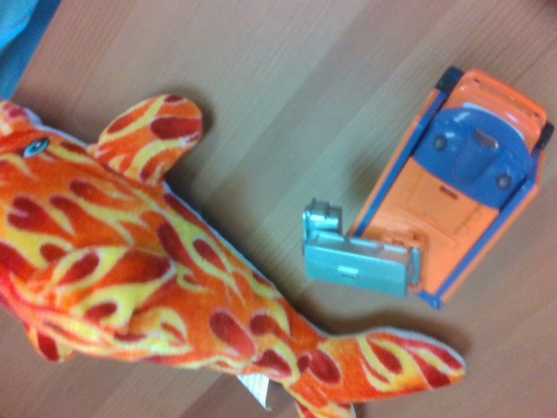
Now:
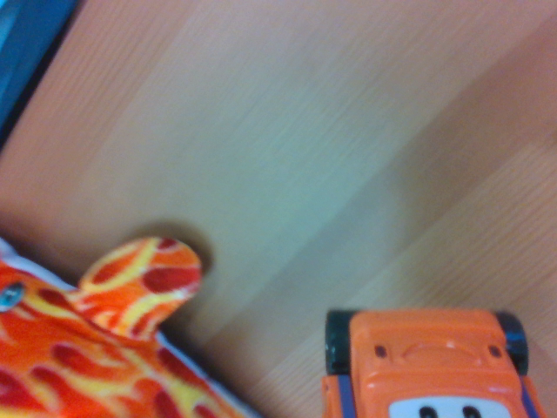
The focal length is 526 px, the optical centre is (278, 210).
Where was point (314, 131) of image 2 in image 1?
out of view
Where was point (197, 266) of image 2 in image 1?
[199, 117]
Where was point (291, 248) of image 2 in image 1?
[278, 99]
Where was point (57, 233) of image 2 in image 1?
[81, 107]
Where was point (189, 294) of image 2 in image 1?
[192, 142]
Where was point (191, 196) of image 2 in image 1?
[193, 59]
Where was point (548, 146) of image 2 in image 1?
out of view
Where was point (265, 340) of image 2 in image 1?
[261, 190]
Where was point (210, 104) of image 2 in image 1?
out of view
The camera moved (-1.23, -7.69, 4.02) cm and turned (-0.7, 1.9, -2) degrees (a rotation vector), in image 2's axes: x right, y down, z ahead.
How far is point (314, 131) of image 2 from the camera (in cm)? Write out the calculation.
In image 1: out of view, so can't triangulate
Depth by eye ≈ 20.8 cm
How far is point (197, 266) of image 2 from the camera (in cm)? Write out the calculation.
In image 1: (199, 117)
Lens distortion: small
Corrected for the turn = (199, 117) rotated by (0.7, -1.9, 2) degrees = (184, 107)
Disparity in y = 107 - 266 = -159 px
Pixels from centre = 107 - 210 = -103 px
Depth = (focal length * move down - pixels from centre * move ahead) / disparity = (526 * (-7.69) - (-103) * 4.02) / (-159) = (-4044.94 - (-414.06)) / (-159) = -3630.88 / (-159) = 22.8 cm
